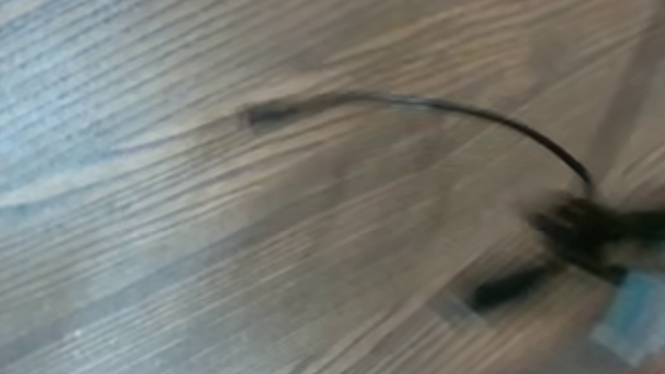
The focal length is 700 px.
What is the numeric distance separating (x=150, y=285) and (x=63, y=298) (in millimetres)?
48

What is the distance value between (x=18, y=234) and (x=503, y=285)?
33.0 centimetres

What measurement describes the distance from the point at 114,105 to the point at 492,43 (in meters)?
0.270

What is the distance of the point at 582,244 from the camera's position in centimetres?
54.6

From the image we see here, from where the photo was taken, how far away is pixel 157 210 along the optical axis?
382 millimetres

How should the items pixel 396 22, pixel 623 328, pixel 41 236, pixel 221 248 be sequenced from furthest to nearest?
pixel 623 328
pixel 396 22
pixel 221 248
pixel 41 236

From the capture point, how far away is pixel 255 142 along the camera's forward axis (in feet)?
1.353

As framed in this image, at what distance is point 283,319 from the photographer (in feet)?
1.385

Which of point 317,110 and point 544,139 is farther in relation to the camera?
point 544,139

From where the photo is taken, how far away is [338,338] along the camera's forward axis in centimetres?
44.2

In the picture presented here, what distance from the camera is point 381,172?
457 millimetres

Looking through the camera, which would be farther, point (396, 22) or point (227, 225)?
point (396, 22)

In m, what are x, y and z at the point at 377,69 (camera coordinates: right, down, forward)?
(0.027, -0.075, 0.454)

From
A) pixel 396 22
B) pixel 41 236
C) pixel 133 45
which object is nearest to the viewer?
pixel 41 236

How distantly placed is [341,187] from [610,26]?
267 millimetres

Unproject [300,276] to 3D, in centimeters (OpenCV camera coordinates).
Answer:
(-2.1, 5.5, 42.8)

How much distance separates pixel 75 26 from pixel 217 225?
0.442ft

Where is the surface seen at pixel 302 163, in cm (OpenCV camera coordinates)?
(-2.0, -1.4, 42.8)

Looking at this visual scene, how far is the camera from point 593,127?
552 millimetres

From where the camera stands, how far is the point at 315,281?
0.433m

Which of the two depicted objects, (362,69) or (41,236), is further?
(362,69)

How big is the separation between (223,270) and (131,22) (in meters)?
0.150

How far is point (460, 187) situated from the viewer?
19.26 inches
